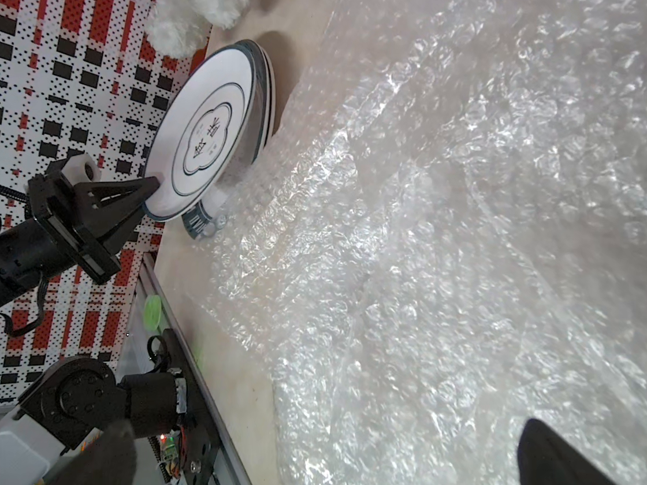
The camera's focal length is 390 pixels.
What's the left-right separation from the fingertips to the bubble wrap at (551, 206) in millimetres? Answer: right 97
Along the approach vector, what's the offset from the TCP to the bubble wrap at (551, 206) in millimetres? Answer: 86
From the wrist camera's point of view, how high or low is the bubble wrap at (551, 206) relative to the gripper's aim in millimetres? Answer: up 24
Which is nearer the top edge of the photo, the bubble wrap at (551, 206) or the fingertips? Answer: the bubble wrap at (551, 206)
